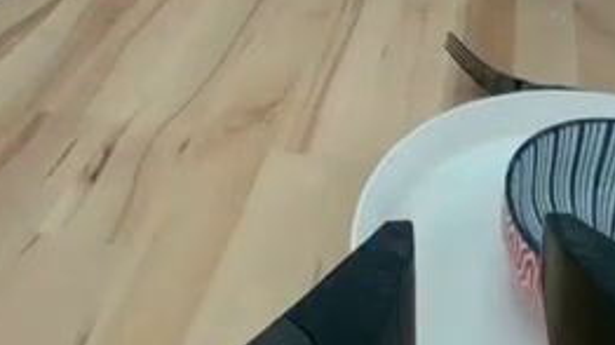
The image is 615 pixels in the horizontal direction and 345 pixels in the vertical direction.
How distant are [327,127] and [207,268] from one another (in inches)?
4.74

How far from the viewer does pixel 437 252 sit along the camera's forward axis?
35.9 cm

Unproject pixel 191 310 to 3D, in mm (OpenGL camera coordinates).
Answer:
(-48, -58, -338)

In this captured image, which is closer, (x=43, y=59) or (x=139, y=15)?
(x=43, y=59)

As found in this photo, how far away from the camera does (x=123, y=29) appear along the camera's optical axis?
1.664 feet

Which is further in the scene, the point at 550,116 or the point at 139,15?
the point at 139,15

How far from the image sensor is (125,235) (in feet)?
1.216

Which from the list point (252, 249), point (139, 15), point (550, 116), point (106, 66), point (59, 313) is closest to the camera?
point (59, 313)

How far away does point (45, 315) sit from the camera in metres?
0.335

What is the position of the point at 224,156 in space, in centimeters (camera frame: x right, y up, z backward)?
(-4.3, 0.9, -41.5)

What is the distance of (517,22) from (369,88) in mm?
146

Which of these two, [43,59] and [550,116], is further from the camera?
[43,59]

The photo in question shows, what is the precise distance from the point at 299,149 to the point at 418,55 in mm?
127

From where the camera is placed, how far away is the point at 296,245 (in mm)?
369

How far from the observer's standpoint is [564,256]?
0.299 feet

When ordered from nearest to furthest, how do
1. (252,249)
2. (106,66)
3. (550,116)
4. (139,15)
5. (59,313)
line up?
1. (59,313)
2. (252,249)
3. (550,116)
4. (106,66)
5. (139,15)

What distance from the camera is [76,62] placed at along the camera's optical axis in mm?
477

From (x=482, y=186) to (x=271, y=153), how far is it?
11.5cm

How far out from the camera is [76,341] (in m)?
0.326

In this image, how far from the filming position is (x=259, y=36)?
19.98 inches

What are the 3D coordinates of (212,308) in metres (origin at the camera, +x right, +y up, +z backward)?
(-0.039, -0.058, -0.339)

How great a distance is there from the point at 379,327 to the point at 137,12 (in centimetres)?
48.2

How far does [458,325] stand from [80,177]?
20.3 cm
